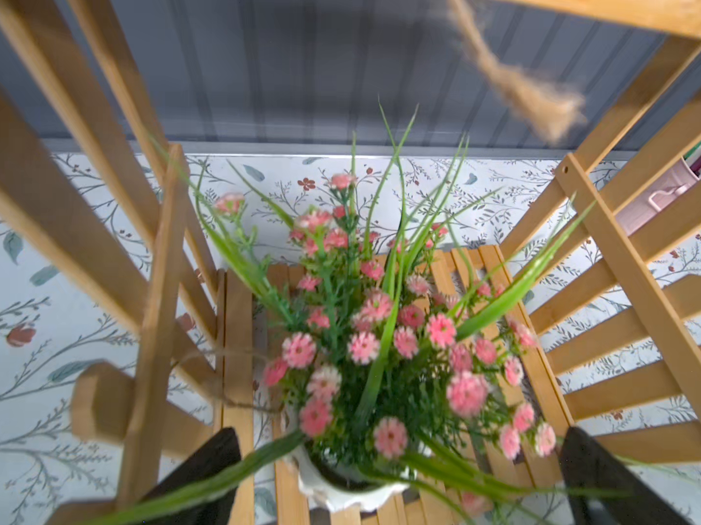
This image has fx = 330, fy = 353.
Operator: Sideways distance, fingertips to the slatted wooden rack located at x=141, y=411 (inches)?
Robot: 3.6 inches to the left
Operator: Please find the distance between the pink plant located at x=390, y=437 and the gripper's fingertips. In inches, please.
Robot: ~0.4 inches
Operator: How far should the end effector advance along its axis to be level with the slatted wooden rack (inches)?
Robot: ~0.7 inches
